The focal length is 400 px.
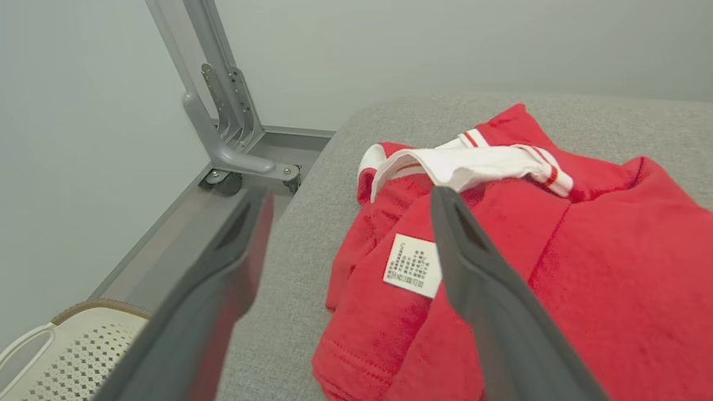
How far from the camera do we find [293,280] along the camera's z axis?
299mm

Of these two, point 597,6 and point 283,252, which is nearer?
point 283,252

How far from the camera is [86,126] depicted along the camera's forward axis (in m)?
0.591

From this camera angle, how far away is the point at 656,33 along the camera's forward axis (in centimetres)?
55.9

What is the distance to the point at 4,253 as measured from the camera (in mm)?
510

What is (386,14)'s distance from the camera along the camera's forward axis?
0.669m

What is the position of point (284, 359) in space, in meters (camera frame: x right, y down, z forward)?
(-0.045, 0.101, 0.253)

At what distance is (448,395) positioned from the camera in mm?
162

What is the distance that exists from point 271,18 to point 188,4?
162mm

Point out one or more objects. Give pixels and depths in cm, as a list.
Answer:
- pale perforated basket (41, 385): 45.7 cm

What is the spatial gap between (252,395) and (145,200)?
58.0 cm

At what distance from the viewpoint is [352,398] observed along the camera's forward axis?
188 millimetres

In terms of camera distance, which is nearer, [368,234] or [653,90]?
[368,234]

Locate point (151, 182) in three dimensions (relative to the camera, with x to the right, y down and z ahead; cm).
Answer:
(-38.1, -3.4, 71.4)

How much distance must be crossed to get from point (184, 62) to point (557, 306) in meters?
0.788

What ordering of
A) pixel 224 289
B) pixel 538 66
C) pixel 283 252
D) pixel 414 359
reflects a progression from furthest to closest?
pixel 538 66
pixel 283 252
pixel 414 359
pixel 224 289

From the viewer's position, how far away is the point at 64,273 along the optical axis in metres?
0.591

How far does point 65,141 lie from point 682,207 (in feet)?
2.336
